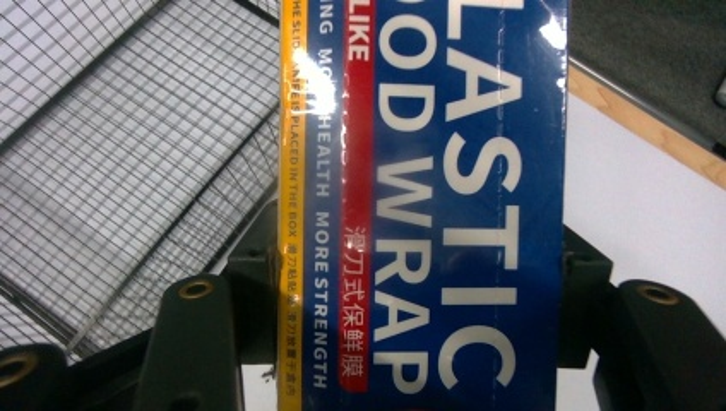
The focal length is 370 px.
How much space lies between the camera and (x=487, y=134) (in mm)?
61

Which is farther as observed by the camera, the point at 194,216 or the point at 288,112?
the point at 194,216

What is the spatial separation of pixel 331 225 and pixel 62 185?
345 millimetres

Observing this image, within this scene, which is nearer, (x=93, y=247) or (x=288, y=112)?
(x=288, y=112)

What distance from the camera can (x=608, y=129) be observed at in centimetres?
36.4

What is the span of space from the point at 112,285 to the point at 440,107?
1.050 ft

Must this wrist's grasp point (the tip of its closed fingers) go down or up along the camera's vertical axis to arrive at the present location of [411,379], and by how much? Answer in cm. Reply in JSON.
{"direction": "down", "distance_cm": 2.3}

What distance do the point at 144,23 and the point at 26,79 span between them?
109mm

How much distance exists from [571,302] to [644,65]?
1.425m

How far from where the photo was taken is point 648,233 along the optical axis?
33.9 centimetres

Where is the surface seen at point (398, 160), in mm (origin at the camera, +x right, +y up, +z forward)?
(6, 7, 61)

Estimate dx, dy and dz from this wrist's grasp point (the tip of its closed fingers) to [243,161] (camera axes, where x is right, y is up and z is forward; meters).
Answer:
(-0.112, 0.044, 0.211)

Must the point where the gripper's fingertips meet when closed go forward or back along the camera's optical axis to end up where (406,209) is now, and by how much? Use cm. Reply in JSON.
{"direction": "back", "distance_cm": 5.1}

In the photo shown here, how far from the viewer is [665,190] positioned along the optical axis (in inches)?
13.83

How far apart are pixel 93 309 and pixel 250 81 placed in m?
0.229

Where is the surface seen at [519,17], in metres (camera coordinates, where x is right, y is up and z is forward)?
(0.025, 0.030, 0.059)

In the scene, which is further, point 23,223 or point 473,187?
point 23,223

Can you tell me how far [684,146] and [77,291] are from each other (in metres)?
0.576

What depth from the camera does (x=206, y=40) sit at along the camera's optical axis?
351 mm

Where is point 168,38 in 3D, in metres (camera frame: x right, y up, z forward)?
(-0.182, 0.157, 0.348)

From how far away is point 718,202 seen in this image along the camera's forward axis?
352 millimetres

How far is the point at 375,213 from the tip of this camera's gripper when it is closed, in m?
0.052

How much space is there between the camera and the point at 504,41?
0.060 meters

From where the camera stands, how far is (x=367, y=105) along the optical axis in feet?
0.197

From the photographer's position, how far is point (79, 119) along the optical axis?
1.054ft
